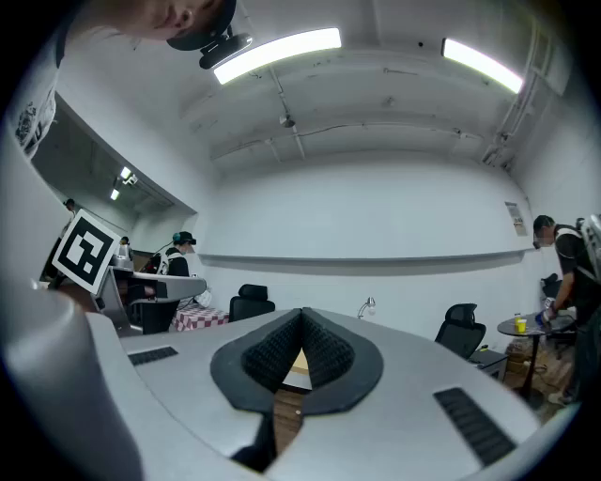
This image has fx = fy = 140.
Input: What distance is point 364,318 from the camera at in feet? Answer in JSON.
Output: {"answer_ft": 4.2}
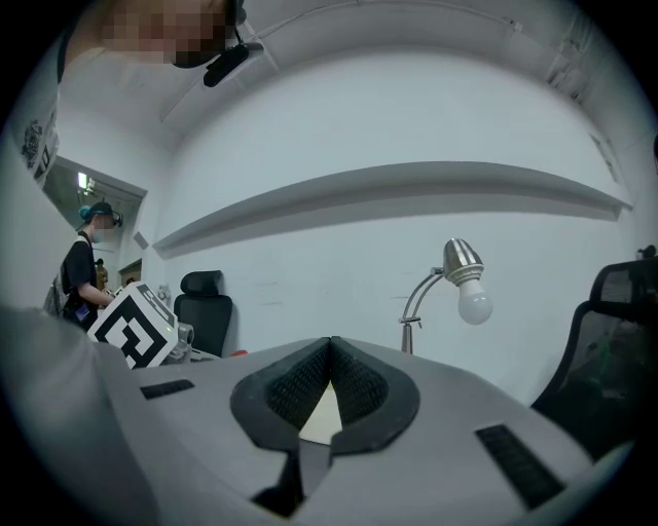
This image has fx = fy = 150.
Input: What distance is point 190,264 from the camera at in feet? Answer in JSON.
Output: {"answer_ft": 3.6}
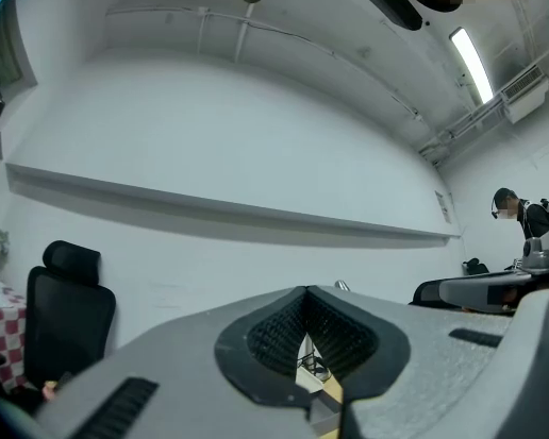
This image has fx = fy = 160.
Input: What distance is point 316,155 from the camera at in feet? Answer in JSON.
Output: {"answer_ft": 3.8}
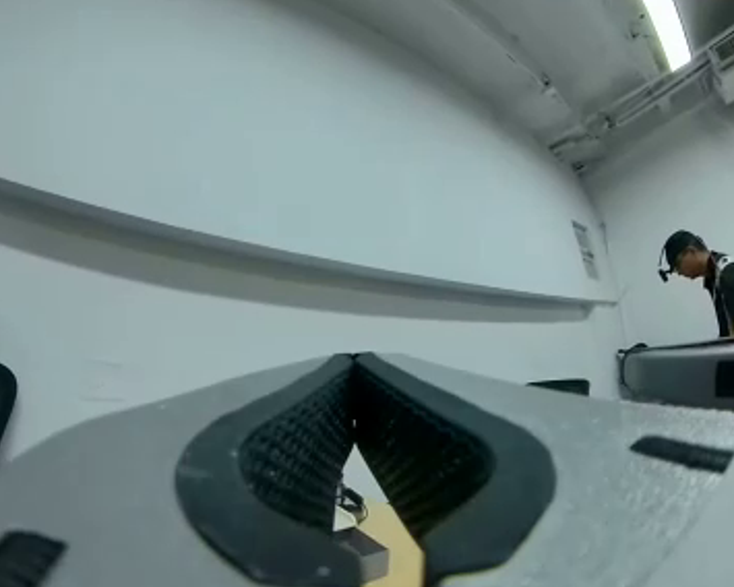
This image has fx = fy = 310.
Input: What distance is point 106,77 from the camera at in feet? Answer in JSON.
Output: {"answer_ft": 2.3}
